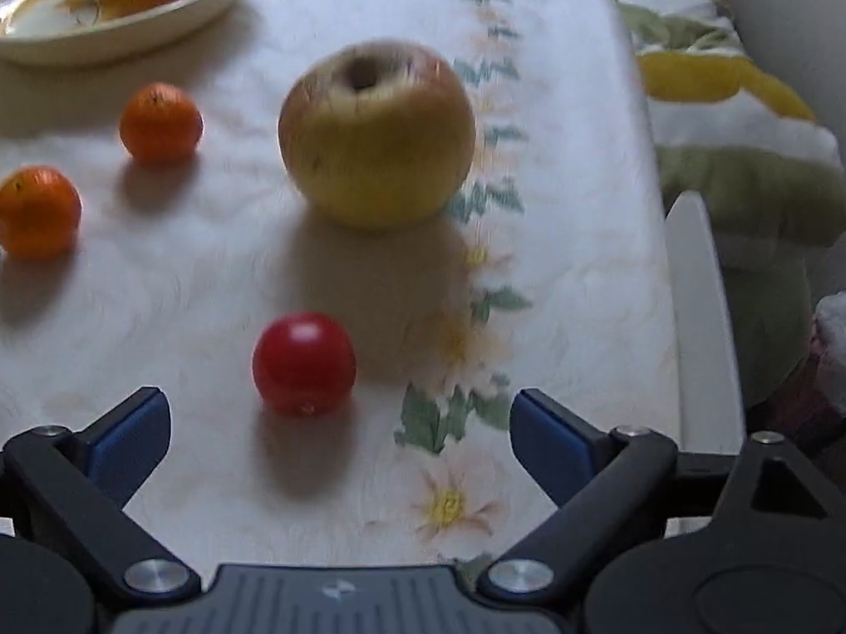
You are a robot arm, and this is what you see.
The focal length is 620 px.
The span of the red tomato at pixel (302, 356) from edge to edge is 1.2 in.
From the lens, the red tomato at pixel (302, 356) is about 6.8 in away.
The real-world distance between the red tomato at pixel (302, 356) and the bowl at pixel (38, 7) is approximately 12.9 in.
